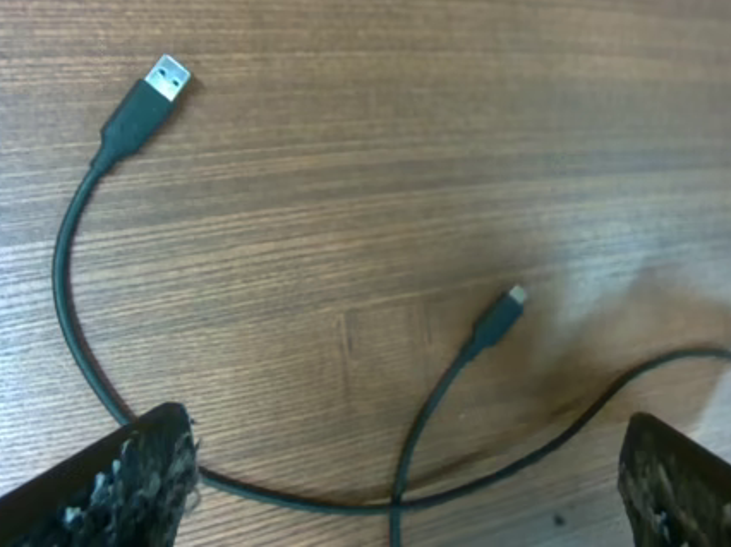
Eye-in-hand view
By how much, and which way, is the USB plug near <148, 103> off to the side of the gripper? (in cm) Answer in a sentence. Measured left/right from the fingertips, the USB plug near <148, 103> sits 9.7 cm to the left.
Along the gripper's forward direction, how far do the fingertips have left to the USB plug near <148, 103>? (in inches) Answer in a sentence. Along where the gripper points, the separation between its tips and the USB plug near <148, 103> is 5.3 in.
